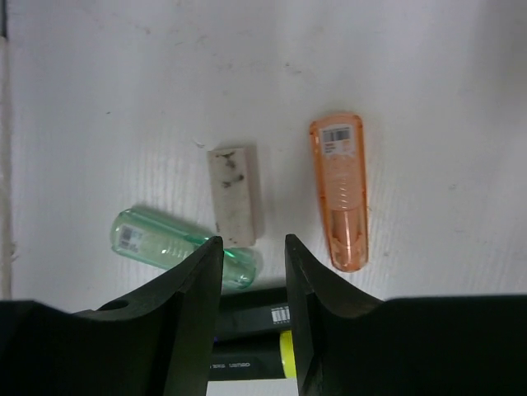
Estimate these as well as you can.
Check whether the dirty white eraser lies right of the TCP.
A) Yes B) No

B)

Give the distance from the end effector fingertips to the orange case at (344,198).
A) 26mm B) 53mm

B)

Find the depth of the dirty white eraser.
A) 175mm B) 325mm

A)

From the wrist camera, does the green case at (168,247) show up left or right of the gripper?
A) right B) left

B)

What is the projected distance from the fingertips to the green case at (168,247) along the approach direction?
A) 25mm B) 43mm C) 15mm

C)

